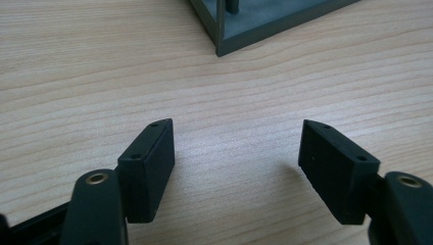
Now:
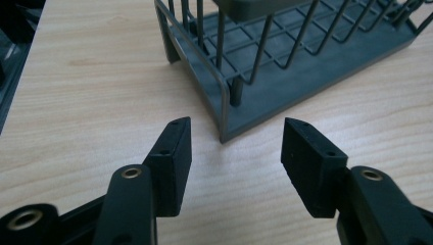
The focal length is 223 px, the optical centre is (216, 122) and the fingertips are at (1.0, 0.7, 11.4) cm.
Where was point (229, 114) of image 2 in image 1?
[226, 20]
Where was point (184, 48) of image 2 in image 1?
out of view
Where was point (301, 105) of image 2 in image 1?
[304, 26]
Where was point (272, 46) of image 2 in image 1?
out of view
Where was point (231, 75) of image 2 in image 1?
out of view
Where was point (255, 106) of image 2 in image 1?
[255, 15]
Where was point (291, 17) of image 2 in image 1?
out of view
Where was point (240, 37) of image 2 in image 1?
out of view
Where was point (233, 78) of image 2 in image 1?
out of view
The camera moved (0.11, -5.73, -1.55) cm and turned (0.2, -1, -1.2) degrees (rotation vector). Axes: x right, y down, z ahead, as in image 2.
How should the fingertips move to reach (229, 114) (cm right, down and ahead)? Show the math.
In image 1: (226, 20)
Lens distortion: small
Without the rotation = (226, 20) rotated by (-0.2, 1, 1.2) degrees = (232, 21)
Parallax in y = 21 - 114 = -93 px
Pixels from centre = 21 - 122 = -101 px
Depth = (focal length × move down - pixels from centre × move ahead) / parallax = (223 × (-5.73) - (-101) × (-1.55)) / (-93) = (-1277.79 - 156.55) / (-93) = -1434.34 / (-93) = 15.4 cm
Right of the camera = (x - centre x) × depth / focal length = (229 - 216) × 15.4 / 223 = 0.9 cm
Down from the camera = (y - centre y) × depth / focal length = (114 - 122) × 15.4 / 223 = -0.6 cm
Offset = (right, down, depth) - fingertips = (0.9, -0.6, 15.4) - (1.0, 0.7, 11.4) = (-0.1, -1.3, 4.0) cm
Between the fingers? no
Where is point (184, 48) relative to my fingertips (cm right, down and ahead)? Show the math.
In image 1: out of view, so can't triangulate
Estimated depth ≈ 15.7 cm
Right of the camera = (x - centre x) × depth / focal length = (184 - 216) × 15.7 / 223 = -2.3 cm
Down from the camera = (y - centre y) × depth / focal length = (48 - 122) × 15.7 / 223 = -5.2 cm
Offset = (right, down, depth) - fingertips = (-2.3, -5.2, 15.7) - (1.0, 0.7, 11.4) = (-3.3, -5.9, 4.3) cm
Between the fingers? no
